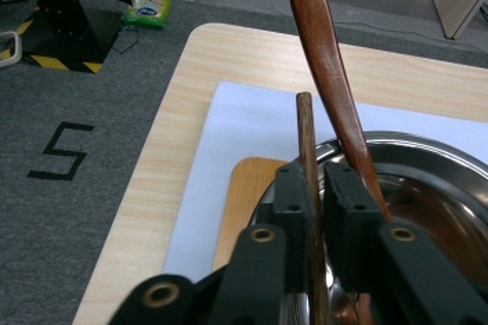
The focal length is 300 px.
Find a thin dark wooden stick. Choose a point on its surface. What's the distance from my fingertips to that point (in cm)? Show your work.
Where the fingertips would meet: pixel (313, 186), depth ≈ 11.4 cm
Thin dark wooden stick: pixel (311, 14), depth ≈ 10.6 cm
Forward = object depth − fingertip depth = 10.6 − 11.4 = -0.8 cm
Right of the fingertips ≈ -0.1 cm
Down from the fingertips ≈ -6.2 cm
Total distance = √(forward² + right² + down²) = √((-0.8)² + (-0.1)² + (-6.2)²) = 6.3 cm
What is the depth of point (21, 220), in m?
0.76
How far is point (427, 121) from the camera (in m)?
0.22
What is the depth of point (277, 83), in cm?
24.8
